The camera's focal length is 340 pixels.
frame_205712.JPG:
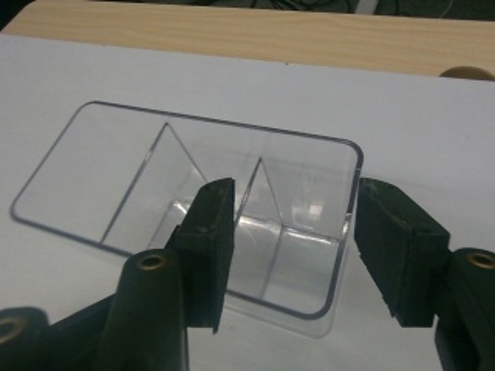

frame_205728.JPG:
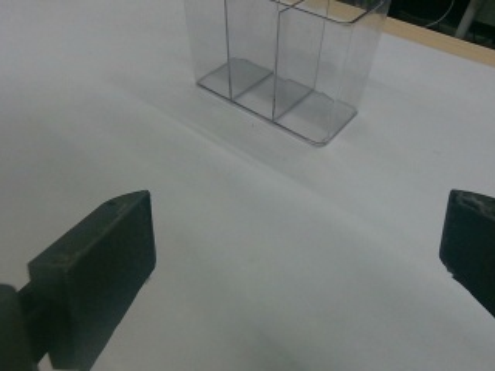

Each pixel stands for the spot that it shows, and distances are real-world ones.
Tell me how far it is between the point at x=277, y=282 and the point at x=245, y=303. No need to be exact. 2 cm
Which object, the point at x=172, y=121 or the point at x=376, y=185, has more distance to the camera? the point at x=172, y=121
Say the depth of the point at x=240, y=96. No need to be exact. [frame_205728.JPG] 26 cm
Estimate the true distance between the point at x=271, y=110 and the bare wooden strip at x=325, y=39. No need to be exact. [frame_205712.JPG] 12 cm
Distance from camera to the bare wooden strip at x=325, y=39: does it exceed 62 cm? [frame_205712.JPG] no
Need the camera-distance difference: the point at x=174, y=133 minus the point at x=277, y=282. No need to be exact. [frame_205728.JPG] 8 cm
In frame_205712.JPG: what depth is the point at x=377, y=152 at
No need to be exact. 23 cm
